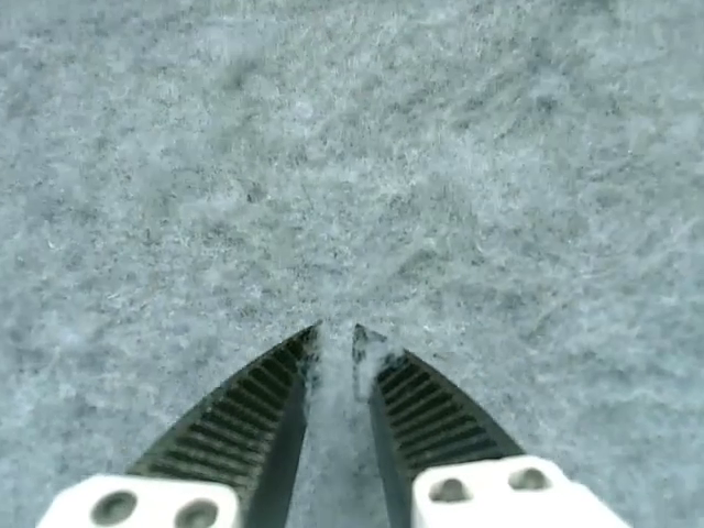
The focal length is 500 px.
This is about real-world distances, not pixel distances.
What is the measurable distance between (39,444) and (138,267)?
0.190ft

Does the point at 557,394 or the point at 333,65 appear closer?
the point at 557,394

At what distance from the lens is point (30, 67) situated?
0.165 m

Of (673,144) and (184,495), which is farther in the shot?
(673,144)

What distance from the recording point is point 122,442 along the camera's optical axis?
0.464ft

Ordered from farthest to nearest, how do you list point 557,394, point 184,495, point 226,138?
1. point 226,138
2. point 557,394
3. point 184,495

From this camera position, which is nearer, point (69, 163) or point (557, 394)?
point (557, 394)

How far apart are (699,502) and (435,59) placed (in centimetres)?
13.9

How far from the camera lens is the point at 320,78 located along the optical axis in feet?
0.501

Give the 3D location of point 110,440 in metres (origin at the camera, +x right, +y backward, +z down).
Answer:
(-0.069, -0.142, 0.050)

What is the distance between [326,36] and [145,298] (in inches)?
3.82

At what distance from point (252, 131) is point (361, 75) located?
0.037 metres

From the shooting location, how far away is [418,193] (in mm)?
144

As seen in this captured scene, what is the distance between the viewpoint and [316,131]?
5.90 inches

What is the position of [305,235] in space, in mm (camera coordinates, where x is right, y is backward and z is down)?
(-14, -145, -8)

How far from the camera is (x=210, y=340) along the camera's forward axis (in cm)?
14.3

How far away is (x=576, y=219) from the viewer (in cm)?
13.8

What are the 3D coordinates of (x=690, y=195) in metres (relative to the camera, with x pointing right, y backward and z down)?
(0.092, -0.136, -0.019)

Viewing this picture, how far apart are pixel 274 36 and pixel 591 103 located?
9.7 cm

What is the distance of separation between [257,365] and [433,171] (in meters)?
0.074

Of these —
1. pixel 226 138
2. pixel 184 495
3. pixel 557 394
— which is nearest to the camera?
pixel 184 495

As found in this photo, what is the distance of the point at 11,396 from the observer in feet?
0.482

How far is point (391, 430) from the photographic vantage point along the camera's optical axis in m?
0.096
